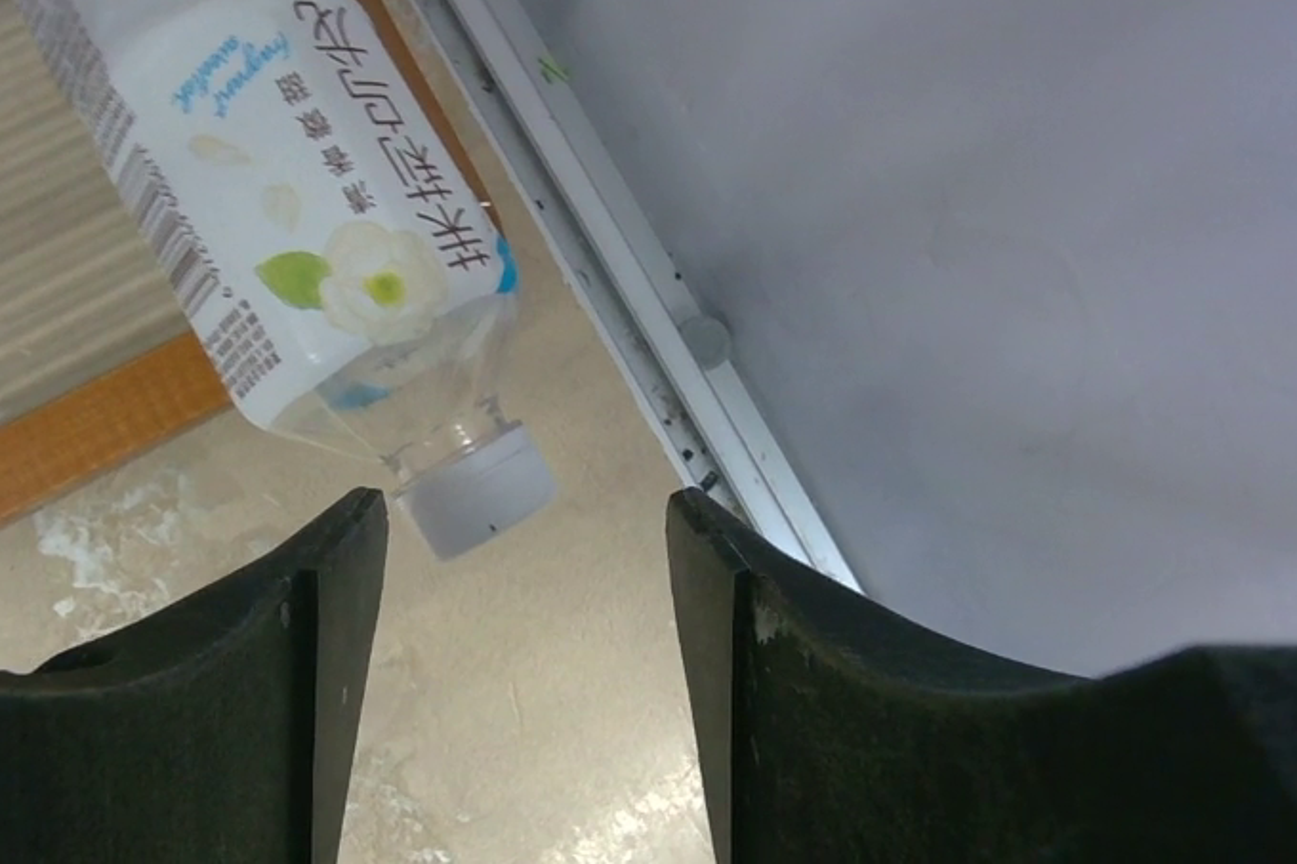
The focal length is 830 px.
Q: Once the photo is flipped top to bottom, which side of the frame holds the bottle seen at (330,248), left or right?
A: left
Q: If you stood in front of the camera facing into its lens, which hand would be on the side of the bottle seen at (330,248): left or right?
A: right
